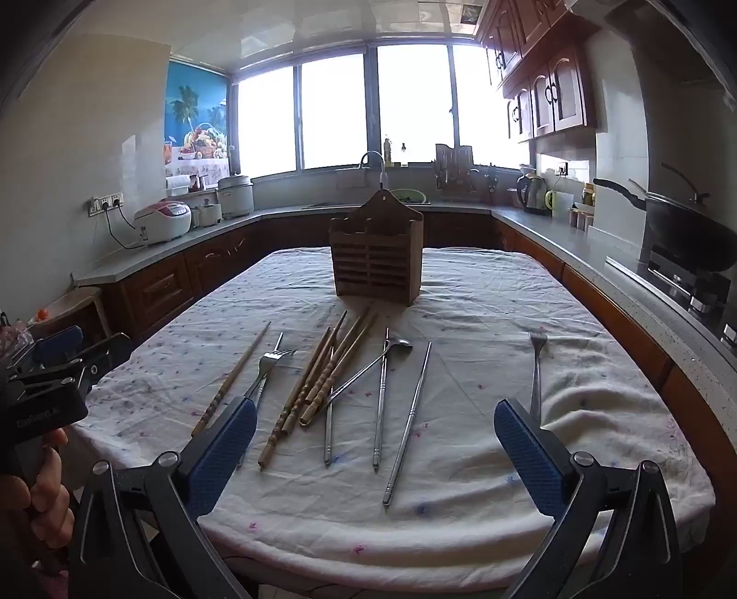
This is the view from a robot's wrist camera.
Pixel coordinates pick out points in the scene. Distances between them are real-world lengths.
The distance of pixel column 332, row 98 from pixel column 347, row 205 is about 124 cm.
Of pixel column 602, row 314 and pixel column 485, row 235, the shallower in depth is pixel column 602, row 314.
Pixel column 485, row 235 and pixel column 612, row 306 sit about 119 cm from each other.
Pixel column 356, row 138 appears at a camera distance of 204 cm.
Pixel column 347, row 205 appears at a camera distance of 164 cm.
